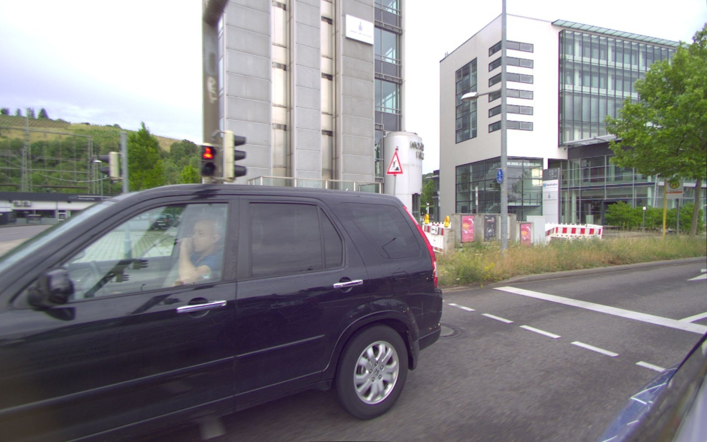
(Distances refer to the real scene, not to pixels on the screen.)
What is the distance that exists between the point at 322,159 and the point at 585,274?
1629 cm

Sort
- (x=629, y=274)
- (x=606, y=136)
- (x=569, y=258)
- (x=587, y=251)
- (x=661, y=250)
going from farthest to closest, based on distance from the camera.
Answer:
(x=606, y=136)
(x=661, y=250)
(x=587, y=251)
(x=569, y=258)
(x=629, y=274)

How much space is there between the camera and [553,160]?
45040 mm

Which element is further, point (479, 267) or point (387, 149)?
point (387, 149)

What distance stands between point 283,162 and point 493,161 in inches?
1428

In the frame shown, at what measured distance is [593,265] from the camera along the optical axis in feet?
34.4

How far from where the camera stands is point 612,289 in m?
7.49

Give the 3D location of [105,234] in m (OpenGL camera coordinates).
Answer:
(-1.98, -0.14, -2.98)

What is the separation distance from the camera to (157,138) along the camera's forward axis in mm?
30328

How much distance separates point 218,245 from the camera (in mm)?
2361

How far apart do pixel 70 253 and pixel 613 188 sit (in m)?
50.1

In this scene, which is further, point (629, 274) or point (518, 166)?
point (518, 166)

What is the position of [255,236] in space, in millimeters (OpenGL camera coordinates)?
(-594, -120, -2338)

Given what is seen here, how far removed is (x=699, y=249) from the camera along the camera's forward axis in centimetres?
1422

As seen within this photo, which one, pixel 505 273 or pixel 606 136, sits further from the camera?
pixel 606 136

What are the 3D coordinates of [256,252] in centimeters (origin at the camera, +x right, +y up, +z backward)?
(-94, -35, -372)

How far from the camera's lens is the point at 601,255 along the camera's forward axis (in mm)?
11042

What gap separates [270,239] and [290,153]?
19232mm

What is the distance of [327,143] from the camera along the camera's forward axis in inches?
912

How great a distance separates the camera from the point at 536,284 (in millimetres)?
8104

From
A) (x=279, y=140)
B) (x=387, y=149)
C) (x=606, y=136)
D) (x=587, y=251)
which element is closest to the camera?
(x=587, y=251)

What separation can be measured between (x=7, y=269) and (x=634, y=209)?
132 feet

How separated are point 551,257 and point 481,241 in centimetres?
211
